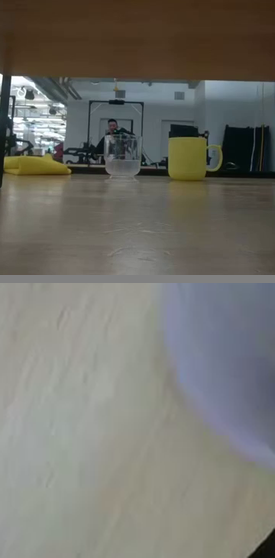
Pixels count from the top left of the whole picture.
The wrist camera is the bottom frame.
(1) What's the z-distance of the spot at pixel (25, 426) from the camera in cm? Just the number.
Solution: 15.4
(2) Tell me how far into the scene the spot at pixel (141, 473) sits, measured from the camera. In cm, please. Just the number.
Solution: 15.1
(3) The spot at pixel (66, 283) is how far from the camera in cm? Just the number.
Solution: 16.0
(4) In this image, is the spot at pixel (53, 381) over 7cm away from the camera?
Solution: yes
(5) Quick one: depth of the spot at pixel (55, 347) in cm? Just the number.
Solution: 15.7
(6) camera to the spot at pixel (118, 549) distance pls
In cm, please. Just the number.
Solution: 14.8
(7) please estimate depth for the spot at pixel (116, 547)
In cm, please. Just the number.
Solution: 14.8
